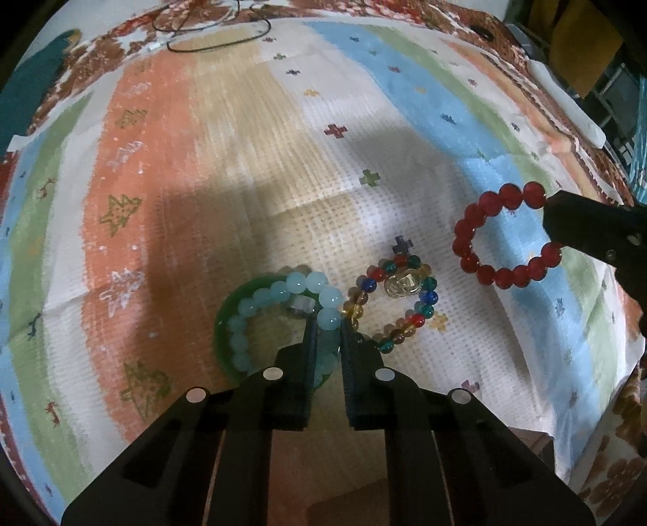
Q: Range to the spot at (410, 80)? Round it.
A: About 0.24 metres from the camera.
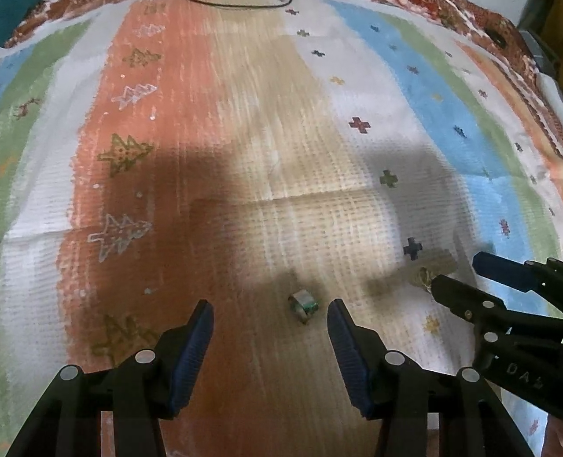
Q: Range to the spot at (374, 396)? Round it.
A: About 0.06 metres from the camera.
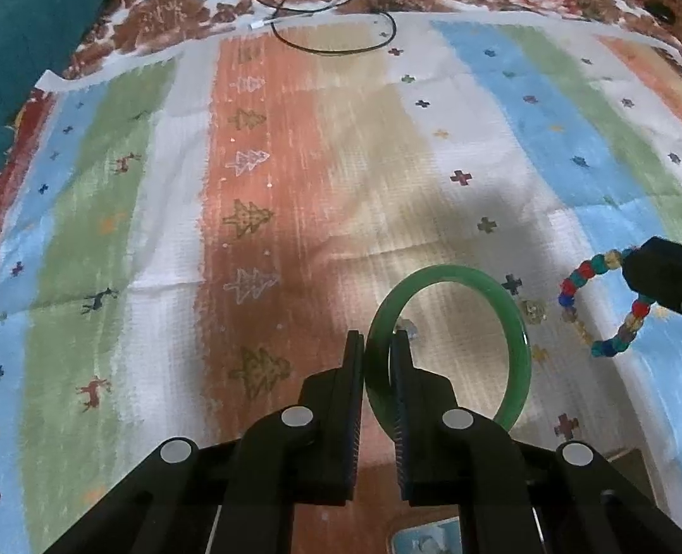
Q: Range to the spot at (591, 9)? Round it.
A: About 0.55 metres from the camera.
